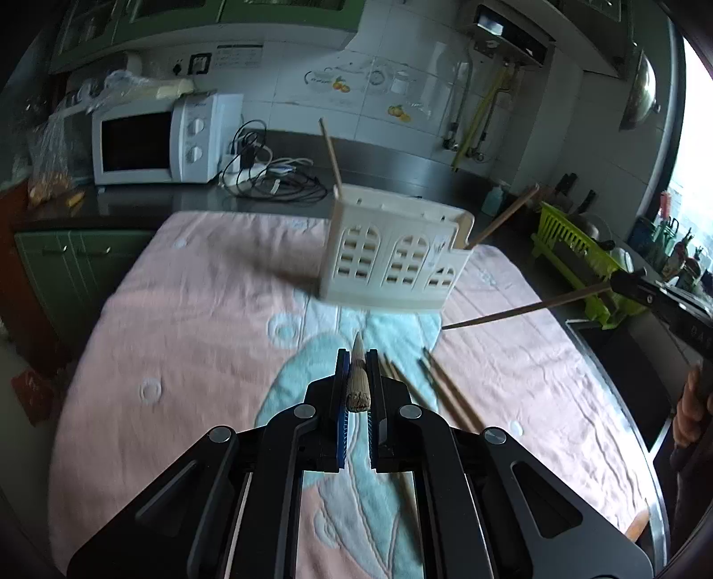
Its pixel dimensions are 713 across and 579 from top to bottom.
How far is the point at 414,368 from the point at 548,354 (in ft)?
0.887

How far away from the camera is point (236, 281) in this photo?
351mm

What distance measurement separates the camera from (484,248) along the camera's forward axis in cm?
65.1

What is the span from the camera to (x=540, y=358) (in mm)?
367

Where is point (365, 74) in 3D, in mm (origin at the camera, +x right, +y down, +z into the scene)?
(23, -781, 782)

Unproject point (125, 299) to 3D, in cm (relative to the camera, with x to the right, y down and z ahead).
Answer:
(-30.6, 1.6, 26.3)

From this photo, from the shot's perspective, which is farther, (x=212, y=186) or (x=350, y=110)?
(x=350, y=110)

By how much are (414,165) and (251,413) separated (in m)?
1.077

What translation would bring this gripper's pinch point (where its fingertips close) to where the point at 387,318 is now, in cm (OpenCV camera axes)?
(3.7, 0.6, 23.5)

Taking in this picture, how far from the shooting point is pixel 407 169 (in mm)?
1043

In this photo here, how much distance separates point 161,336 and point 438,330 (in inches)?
13.98

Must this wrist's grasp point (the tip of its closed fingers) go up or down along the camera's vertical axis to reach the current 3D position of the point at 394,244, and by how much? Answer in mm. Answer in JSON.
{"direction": "up", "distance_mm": 85}

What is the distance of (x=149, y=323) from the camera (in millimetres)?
253

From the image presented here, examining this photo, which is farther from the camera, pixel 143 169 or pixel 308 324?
pixel 143 169

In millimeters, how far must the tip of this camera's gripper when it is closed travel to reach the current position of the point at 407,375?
189

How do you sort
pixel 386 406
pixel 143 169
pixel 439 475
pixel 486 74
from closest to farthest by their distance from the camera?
pixel 439 475 → pixel 386 406 → pixel 143 169 → pixel 486 74

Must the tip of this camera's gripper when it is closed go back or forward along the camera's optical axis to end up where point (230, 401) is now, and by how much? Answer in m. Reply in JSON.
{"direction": "forward", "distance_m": 0.091}

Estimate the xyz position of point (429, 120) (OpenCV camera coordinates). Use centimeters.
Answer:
(28.1, -67.1, 93.3)

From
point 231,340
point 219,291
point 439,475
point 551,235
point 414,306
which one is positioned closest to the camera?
point 439,475

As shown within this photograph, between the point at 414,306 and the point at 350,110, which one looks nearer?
the point at 414,306

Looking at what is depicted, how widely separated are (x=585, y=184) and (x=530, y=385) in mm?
1024

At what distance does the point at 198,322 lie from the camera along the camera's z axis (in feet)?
0.916

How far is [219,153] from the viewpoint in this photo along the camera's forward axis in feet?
2.055

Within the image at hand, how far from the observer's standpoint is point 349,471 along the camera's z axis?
0.201 m

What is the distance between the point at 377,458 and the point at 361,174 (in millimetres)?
1049

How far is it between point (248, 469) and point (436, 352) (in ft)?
1.004

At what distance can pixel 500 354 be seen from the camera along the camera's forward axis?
1.173ft
